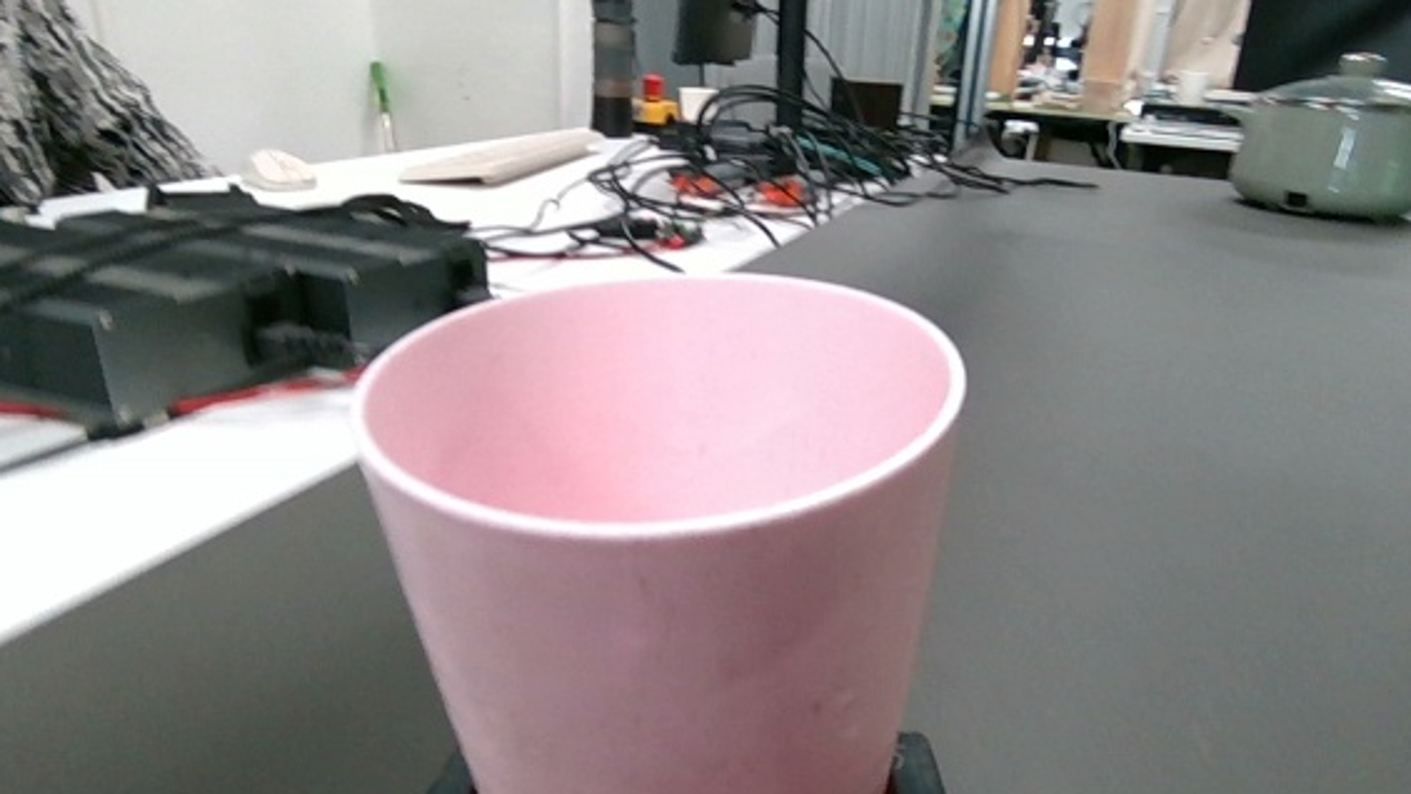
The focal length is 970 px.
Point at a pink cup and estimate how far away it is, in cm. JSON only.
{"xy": [658, 498], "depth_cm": 15.2}
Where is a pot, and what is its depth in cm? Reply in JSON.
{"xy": [1344, 143], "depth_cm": 118.7}
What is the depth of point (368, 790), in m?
0.247
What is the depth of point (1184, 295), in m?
0.789
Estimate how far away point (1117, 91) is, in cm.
285.6
